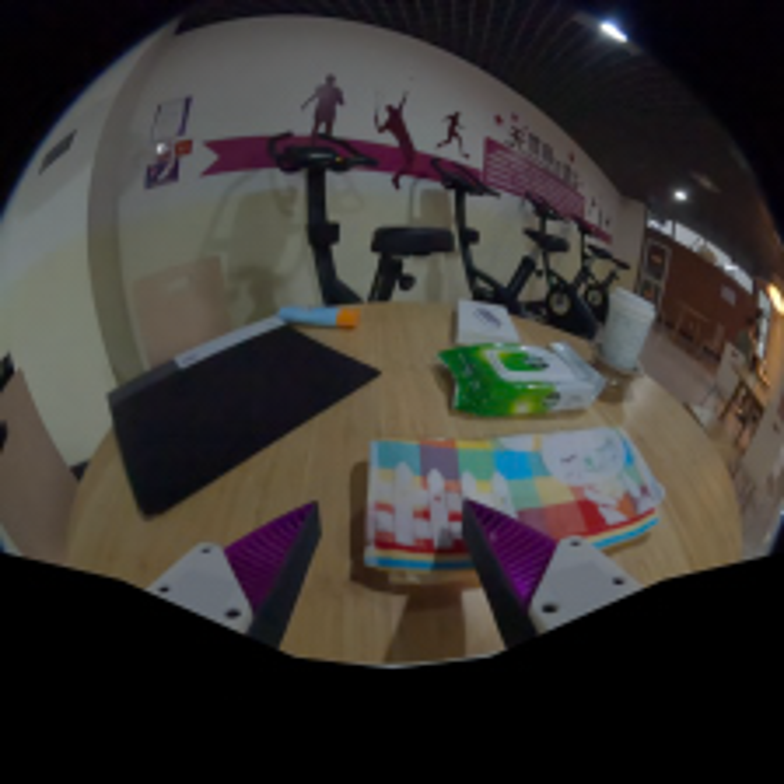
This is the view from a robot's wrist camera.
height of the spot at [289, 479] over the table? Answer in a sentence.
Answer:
Its height is 0.000 metres.
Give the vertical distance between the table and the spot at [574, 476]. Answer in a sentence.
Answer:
Its height is 0.015 metres.
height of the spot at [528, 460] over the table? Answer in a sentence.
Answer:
It's 0.016 metres up.
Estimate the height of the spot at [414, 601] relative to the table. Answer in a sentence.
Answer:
Its height is 0.000 metres.
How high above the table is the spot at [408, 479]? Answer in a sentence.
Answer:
Its height is 0.019 metres.
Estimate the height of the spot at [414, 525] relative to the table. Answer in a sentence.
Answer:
Its height is 0.017 metres.
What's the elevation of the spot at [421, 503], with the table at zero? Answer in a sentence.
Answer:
It's 0.017 metres up.
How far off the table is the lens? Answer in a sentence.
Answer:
It's 0.203 metres up.
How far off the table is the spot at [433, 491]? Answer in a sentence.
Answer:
Its height is 0.017 metres.
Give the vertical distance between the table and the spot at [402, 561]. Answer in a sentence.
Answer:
Its height is 0.017 metres.
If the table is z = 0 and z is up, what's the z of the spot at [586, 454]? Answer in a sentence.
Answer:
It's 0.017 metres up.
